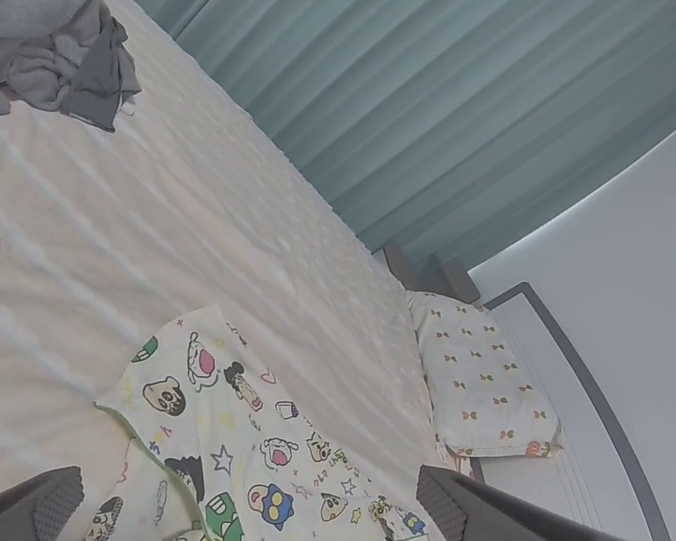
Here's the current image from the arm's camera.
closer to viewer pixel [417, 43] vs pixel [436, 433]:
Pixel [436, 433].
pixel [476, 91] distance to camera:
1.4m.
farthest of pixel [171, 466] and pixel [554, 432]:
Pixel [554, 432].
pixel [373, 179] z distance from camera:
1.6m.
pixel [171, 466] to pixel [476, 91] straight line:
1.6m.
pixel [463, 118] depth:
1.5m.
